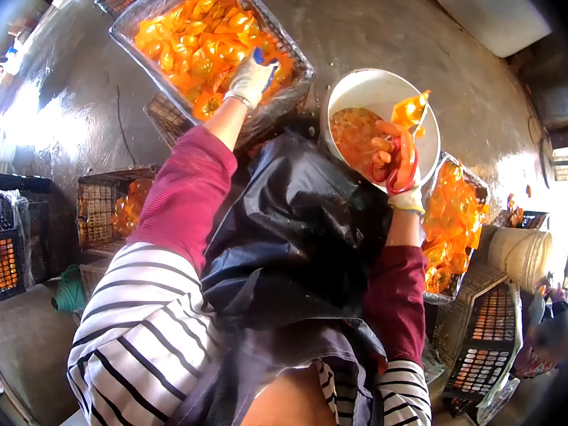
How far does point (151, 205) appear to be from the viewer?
0.661ft

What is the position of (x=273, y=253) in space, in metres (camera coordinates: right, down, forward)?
(-0.017, 0.068, 0.369)

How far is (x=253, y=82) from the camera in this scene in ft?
1.081

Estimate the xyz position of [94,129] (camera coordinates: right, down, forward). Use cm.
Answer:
(-99.6, -43.9, 76.4)

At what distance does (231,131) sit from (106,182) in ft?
2.743

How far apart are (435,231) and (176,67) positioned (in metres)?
0.846

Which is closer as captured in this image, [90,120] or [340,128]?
[340,128]

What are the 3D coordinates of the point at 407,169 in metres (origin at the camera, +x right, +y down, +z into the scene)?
(0.212, -0.072, 0.324)

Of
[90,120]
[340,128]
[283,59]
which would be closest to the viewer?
[283,59]

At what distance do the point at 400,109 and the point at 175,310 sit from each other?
0.410 meters

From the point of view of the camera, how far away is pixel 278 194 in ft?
1.194

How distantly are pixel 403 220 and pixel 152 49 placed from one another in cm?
64.3

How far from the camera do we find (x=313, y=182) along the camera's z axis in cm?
36.8

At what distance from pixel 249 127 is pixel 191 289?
1.309ft

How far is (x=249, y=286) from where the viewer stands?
0.204 metres

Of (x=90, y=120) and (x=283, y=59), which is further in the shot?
(x=90, y=120)

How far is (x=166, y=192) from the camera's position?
0.708ft

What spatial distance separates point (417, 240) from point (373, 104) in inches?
17.70

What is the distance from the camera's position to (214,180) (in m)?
0.275

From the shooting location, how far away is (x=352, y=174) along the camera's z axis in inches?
15.78

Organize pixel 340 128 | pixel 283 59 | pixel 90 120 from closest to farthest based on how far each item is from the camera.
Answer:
pixel 283 59 → pixel 340 128 → pixel 90 120

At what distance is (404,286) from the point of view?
0.954ft
